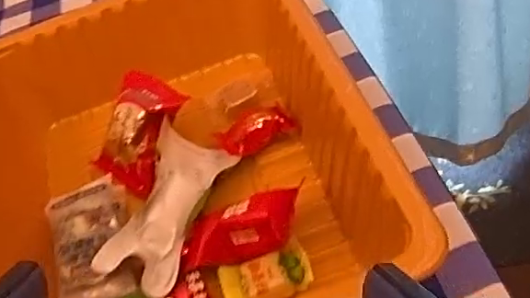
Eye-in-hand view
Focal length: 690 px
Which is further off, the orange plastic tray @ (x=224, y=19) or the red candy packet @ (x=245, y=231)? orange plastic tray
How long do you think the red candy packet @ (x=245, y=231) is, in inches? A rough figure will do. 2
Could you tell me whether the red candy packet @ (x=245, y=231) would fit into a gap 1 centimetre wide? no
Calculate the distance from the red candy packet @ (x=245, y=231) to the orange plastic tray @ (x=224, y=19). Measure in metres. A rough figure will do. 0.17
